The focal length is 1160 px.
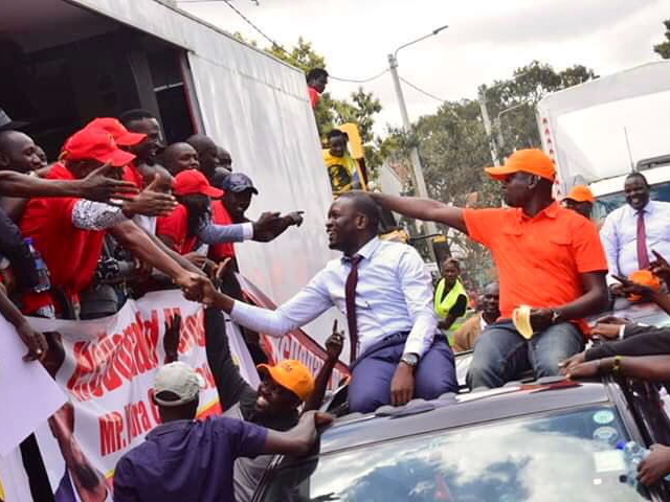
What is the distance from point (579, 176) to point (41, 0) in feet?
33.4

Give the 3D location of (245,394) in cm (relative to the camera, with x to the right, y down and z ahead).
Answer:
(-54, 87, 706)

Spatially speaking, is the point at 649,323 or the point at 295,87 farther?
the point at 295,87

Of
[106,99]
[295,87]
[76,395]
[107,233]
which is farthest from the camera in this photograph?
[295,87]

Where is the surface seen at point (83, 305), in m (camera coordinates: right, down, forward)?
(-1.25, 0.27, 5.78)

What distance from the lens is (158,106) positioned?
8.50 metres

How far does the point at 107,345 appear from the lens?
18.8 feet

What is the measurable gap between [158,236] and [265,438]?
2.75 metres

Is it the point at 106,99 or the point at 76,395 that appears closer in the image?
the point at 76,395

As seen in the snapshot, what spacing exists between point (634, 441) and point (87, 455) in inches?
97.9

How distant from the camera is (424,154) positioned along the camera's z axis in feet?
156

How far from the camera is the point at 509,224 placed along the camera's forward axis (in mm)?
6150

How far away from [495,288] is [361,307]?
146 inches

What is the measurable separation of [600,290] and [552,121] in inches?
441

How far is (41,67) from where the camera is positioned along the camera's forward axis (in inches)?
331

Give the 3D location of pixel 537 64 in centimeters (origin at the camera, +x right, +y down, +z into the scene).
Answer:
(1189, -1097, 6850)

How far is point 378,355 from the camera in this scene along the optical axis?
558cm

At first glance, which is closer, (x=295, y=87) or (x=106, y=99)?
(x=106, y=99)

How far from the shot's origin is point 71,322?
17.6ft

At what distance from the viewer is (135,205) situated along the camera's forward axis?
4.99 m

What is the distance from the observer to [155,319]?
21.5ft

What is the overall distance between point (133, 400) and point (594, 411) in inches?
102

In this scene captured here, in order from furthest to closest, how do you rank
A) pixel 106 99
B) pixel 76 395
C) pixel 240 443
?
pixel 106 99 > pixel 76 395 > pixel 240 443
